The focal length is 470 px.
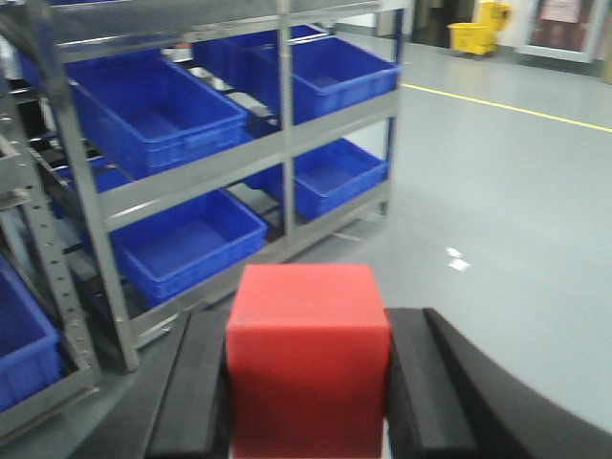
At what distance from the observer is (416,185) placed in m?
2.409

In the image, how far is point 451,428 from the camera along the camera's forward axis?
75 millimetres

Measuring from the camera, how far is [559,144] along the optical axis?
2788 mm

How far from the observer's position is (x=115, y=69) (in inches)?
60.34

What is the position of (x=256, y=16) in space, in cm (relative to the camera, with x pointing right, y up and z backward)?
(-12.6, 51.1, -124.1)

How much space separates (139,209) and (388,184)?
3.642 ft

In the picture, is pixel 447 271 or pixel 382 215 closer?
pixel 447 271

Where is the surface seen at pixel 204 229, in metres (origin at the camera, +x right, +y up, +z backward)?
(-0.365, -0.052, -1.721)

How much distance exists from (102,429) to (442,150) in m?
2.838

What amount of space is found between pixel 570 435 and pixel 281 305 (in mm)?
52

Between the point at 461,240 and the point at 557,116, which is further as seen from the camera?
the point at 557,116

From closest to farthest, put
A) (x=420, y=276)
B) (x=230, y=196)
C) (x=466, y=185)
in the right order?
(x=230, y=196) < (x=420, y=276) < (x=466, y=185)

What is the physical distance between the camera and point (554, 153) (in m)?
2.688

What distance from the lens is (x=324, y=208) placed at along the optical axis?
1.772 m

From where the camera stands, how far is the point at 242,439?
0.098 m

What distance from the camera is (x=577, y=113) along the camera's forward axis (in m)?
3.203

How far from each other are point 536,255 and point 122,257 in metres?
1.518

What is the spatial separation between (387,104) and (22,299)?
1.298 meters

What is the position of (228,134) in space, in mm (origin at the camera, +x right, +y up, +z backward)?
(-213, 220, -1312)

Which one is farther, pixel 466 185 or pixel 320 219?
pixel 466 185

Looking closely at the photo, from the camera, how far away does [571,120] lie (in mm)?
3092

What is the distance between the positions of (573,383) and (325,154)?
1252mm

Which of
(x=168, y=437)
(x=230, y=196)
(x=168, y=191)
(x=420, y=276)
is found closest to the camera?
(x=168, y=437)
